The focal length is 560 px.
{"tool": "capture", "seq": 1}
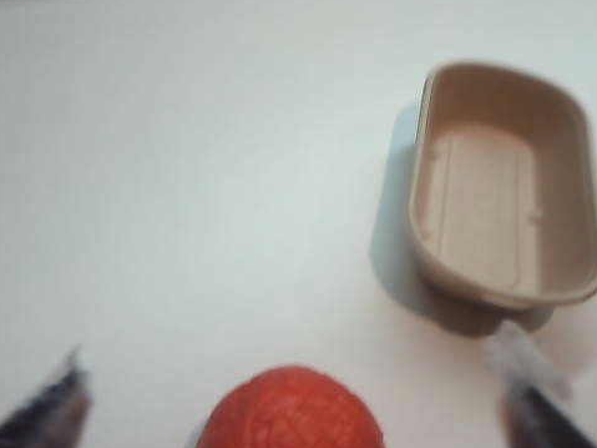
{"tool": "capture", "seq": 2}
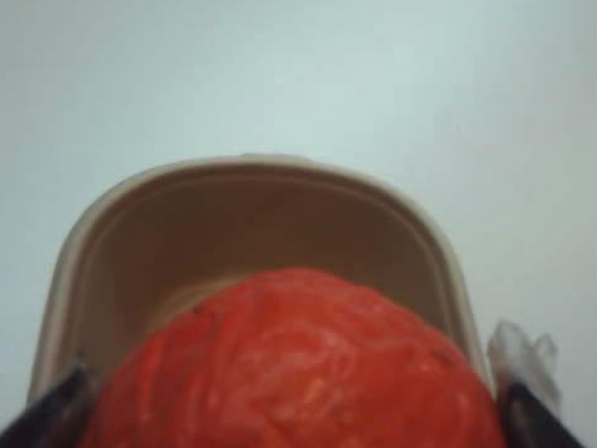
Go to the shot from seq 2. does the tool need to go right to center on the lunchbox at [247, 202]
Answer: No.
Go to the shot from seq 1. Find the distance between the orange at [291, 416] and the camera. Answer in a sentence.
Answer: The orange at [291, 416] sits 207 millimeters from the camera.
